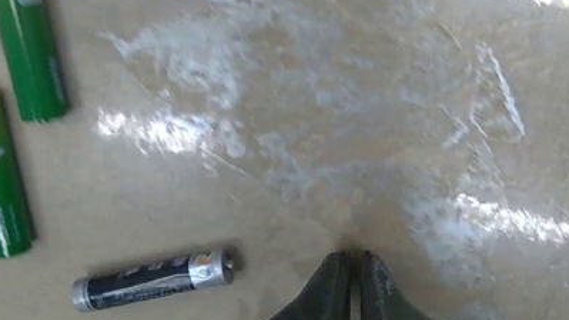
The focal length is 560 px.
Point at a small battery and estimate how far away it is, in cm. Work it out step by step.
Position in the image: (207, 269)
Edges: (73, 296), (232, 264)
Apparent size = sqrt((232 - 73)**2 + (296 - 264)**2) = 162 px
Physical size ~ 4.3 cm
Distance from the camera = focal length * physical size / apparent size = 560 * 4.3 / 162 = 14.9 cm
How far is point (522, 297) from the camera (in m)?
0.15
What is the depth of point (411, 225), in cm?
14.8
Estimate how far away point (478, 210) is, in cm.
14.7
